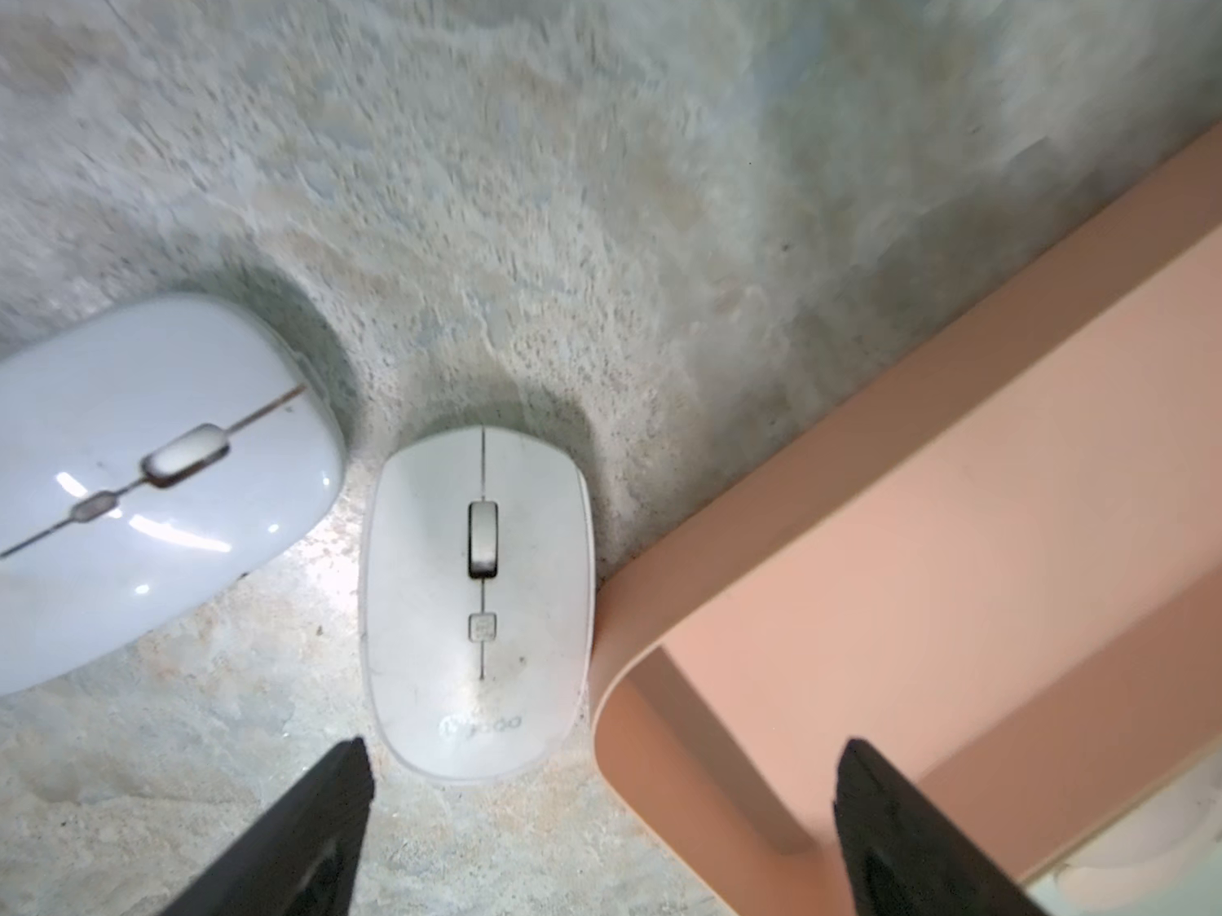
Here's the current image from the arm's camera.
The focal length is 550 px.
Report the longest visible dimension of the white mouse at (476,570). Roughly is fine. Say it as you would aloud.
Eighty-nine millimetres
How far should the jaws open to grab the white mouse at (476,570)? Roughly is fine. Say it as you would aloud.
Fifty-eight millimetres
